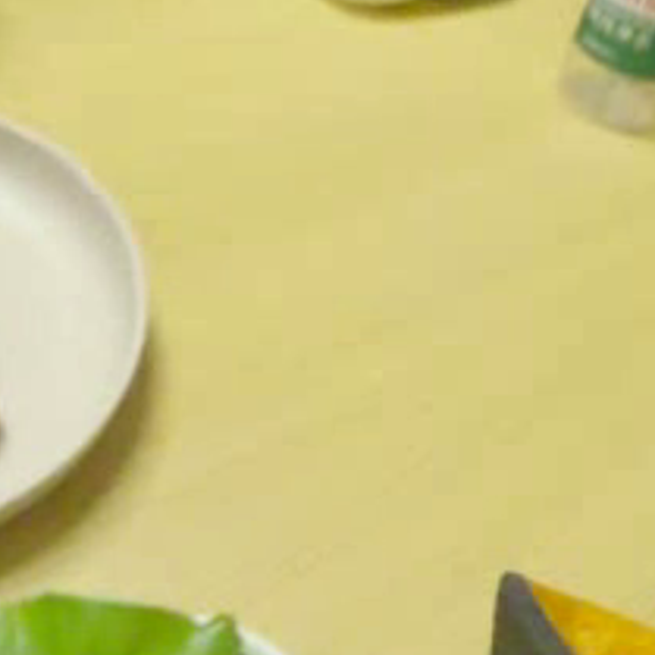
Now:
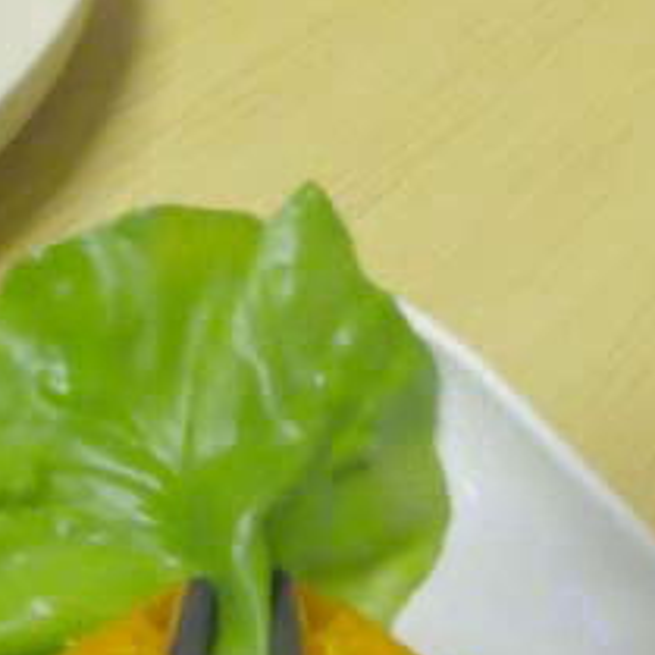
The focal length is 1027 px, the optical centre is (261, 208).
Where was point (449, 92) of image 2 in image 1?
[368, 498]
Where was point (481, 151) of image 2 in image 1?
[379, 550]
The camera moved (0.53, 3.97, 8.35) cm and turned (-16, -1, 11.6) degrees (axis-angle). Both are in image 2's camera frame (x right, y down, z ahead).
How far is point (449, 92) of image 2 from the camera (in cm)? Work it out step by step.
Same point in image 1: (368, 498)
Lens distortion: too large to triangulate
Depth by eye ≈ 25.0 cm
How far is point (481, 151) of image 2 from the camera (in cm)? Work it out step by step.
Same point in image 1: (379, 550)
Lens distortion: too large to triangulate
Depth by eye ≈ 23.8 cm
